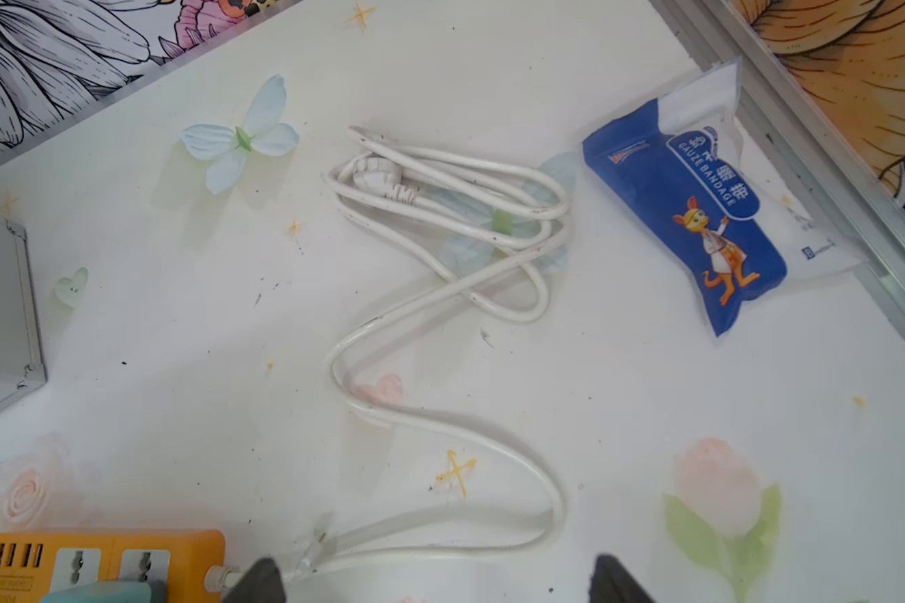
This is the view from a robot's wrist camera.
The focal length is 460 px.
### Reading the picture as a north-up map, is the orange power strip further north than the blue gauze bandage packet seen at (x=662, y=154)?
no

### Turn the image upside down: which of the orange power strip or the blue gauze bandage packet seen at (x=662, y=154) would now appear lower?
the blue gauze bandage packet

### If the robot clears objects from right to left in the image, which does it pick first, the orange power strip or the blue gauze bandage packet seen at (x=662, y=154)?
the blue gauze bandage packet

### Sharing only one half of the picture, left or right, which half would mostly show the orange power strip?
left

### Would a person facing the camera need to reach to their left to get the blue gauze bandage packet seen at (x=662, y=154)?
yes

